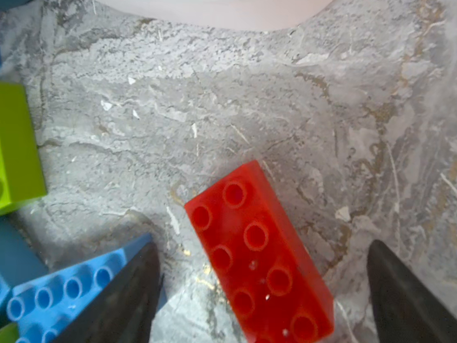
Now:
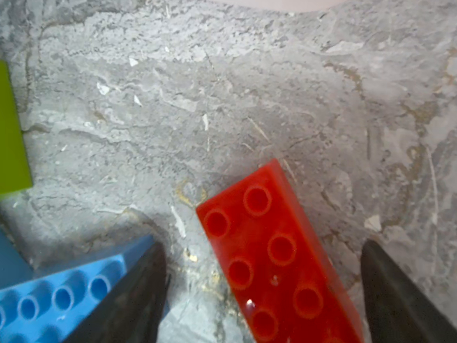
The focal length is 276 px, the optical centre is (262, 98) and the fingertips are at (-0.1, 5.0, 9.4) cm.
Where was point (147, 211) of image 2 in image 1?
[146, 212]
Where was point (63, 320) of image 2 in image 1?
[74, 308]
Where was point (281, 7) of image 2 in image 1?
[255, 27]
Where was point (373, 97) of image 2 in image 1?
[338, 101]
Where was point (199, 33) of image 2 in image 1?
[187, 53]
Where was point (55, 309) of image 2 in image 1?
[66, 298]
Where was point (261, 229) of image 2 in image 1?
[238, 220]
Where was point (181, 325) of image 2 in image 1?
[177, 314]
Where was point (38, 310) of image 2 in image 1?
[52, 299]
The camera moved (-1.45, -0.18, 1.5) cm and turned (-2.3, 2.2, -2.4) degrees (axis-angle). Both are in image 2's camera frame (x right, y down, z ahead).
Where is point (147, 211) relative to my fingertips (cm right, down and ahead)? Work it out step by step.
In image 1: (146, 212)
Lens distortion: small
Corrected for the turn = (146, 212) rotated by (2.3, -2.2, 2.4) degrees = (131, 196)
Disparity in x = 131 - 147 = -16 px
Pixels from centre = 131 - 262 = -131 px
Depth = (focal length * move right - pixels from centre * move ahead) / disparity = (276 * (-1.45) - (-131) * 1.5) / (-16) = (-400.2 - (-196.5)) / (-16) = -203.7 / (-16) = 12.7 cm
Right of the camera ≈ -5.3 cm
Down from the camera ≈ 4.9 cm
Offset = (right, down, depth) - fingertips = (-5.3, 4.9, 12.7) - (-0.1, 5.0, 9.4) = (-5.2, -0.1, 3.3) cm
If I closed now, would that point be between the fingertips? no
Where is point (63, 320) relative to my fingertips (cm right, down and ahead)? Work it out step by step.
In image 1: (74, 308)
Lens distortion: small
Corrected for the turn = (74, 308) rotated by (2.3, -2.2, 2.4) degrees = (55, 288)
Disparity in y = 288 - 320 = -32 px
Pixels from centre = 288 - 98 = 190 px
Depth = (focal length * move down - pixels from centre * move ahead) / disparity = (276 * (-0.18) - 190 * 1.5) / (-32) = (-49.68 - 285) / (-32) = -334.68 / (-32) = 10.5 cm
Right of the camera ≈ -7.5 cm
Down from the camera ≈ 7.9 cm
Offset = (right, down, depth) - fingertips = (-7.5, 7.9, 10.5) - (-0.1, 5.0, 9.4) = (-7.4, 2.9, 1.1) cm
If I closed now, would that point be between the fingertips? no
